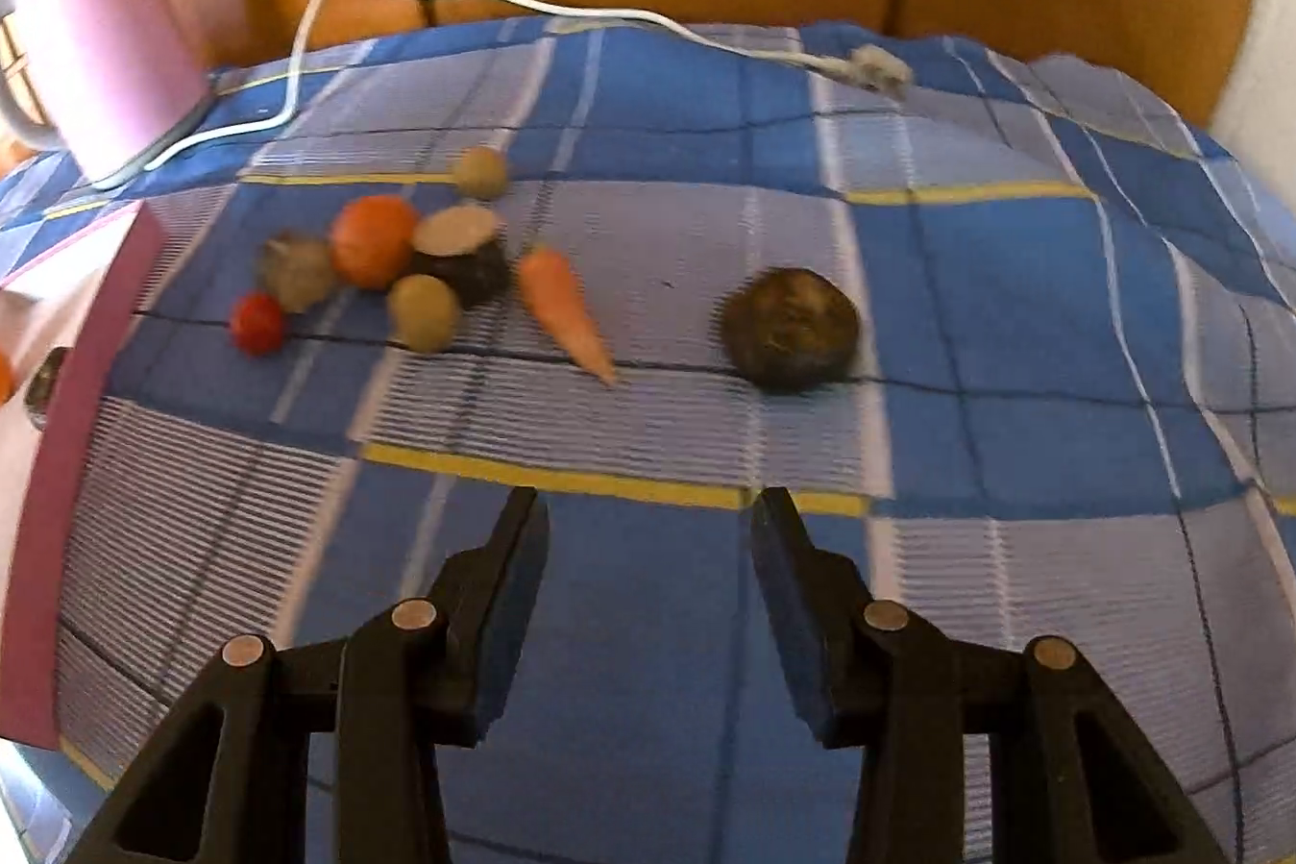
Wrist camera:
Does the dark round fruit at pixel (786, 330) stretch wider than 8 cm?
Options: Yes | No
No
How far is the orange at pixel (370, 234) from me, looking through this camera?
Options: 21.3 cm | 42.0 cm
21.3 cm
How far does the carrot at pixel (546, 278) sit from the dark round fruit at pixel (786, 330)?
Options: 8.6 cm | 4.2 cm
8.6 cm
